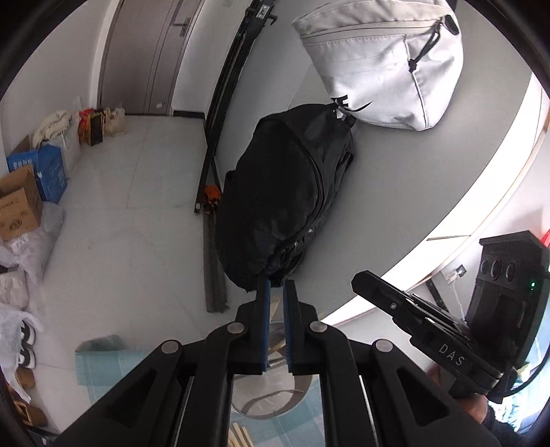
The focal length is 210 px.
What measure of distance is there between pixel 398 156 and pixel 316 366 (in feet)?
1.14

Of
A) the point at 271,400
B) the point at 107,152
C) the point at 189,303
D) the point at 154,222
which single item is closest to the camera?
the point at 271,400

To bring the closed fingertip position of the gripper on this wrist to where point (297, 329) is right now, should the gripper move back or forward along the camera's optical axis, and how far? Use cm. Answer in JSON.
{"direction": "back", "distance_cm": 4.6}

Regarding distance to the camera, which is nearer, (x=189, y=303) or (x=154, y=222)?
(x=189, y=303)

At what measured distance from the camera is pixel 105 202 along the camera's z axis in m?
0.86

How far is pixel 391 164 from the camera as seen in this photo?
30.8 cm

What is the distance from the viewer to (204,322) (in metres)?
0.73

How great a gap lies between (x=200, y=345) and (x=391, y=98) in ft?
1.06

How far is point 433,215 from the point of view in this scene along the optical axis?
24.9cm

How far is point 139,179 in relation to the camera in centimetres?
106.8

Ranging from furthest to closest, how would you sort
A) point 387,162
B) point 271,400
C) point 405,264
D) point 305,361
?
point 405,264 > point 387,162 > point 271,400 > point 305,361

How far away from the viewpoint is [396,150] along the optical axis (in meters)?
0.30

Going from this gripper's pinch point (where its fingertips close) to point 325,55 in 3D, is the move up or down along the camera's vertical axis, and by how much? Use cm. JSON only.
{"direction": "up", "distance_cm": 24.8}

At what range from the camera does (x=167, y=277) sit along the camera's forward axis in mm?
785

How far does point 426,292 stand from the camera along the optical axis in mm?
1371

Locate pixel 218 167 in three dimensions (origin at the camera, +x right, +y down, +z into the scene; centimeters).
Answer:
(-35.8, -43.0, 128.5)

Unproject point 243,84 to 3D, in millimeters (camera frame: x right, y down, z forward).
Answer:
(-167, -812, 926)

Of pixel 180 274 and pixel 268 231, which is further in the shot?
pixel 180 274

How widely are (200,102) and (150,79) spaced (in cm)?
63.7

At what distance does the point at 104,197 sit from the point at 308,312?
126.1 centimetres

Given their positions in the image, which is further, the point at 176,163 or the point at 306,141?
the point at 176,163

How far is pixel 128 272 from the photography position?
0.72m

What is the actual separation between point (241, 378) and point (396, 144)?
427 mm

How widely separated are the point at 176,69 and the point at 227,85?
61.81 inches

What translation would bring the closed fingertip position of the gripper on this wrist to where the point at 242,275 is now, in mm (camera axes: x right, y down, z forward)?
(-81, 69, 394)

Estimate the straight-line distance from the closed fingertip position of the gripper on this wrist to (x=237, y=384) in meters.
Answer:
0.18

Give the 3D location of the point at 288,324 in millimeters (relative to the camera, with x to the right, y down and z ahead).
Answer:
(6, 40, 88)
